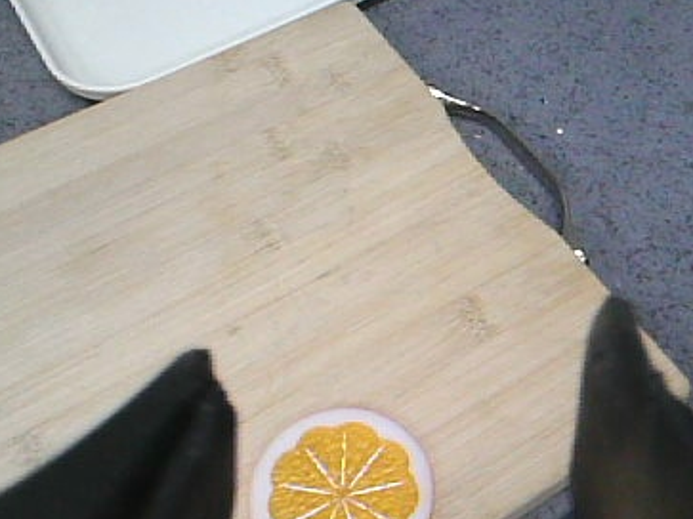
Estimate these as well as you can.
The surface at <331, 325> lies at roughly 0.342 meters from the camera.
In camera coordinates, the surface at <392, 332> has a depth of 0.337 meters.
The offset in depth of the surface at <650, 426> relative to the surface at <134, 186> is -0.287 meters.
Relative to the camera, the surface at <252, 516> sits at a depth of 0.303 meters.
